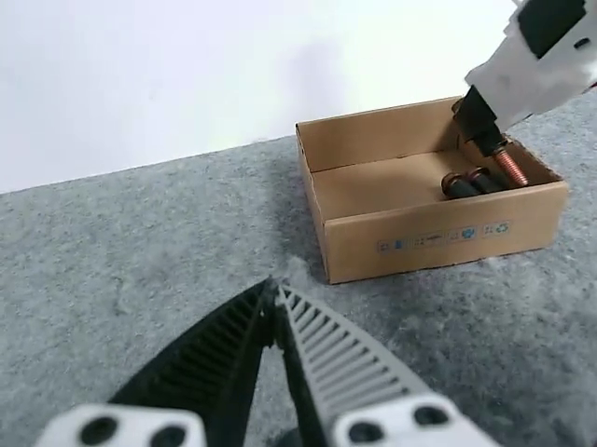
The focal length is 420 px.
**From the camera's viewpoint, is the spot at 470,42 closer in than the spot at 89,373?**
no

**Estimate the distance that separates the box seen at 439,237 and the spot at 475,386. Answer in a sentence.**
The box seen at 439,237 and the spot at 475,386 are 9.0 centimeters apart.

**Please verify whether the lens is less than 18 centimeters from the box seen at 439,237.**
no

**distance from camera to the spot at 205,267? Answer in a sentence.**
From the lens, the spot at 205,267 is about 31.0 centimeters away.

